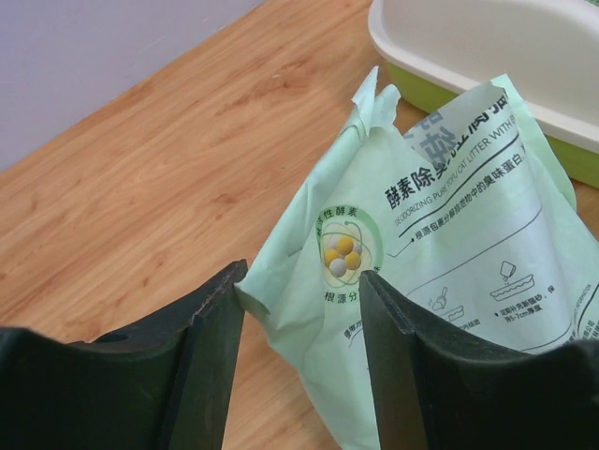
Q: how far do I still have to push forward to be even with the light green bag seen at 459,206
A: 5.3 cm
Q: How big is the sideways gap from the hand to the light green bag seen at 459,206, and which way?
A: right 8.1 cm
